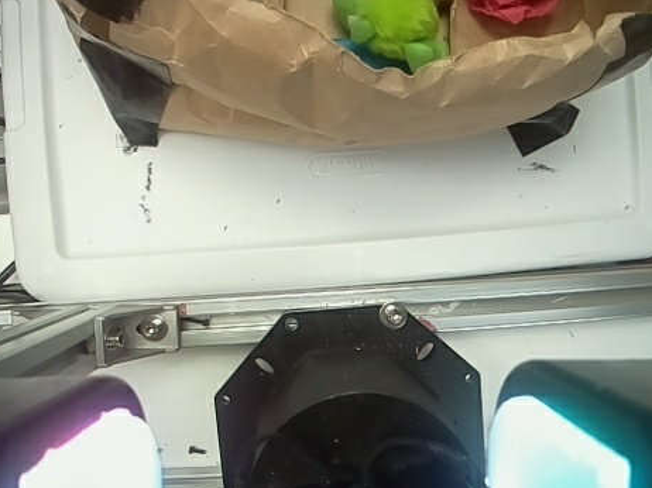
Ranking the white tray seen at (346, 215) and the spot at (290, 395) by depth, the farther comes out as the white tray seen at (346, 215).
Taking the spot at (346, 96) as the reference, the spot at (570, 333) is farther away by 13.5 cm.
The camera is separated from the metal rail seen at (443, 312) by 29.0 cm.
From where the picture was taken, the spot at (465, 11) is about 27.5 cm away.
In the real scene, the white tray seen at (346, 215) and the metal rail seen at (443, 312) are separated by 8.5 cm, point to point.
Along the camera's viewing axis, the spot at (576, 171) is 29.7 cm out.
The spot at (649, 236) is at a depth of 29.5 cm.
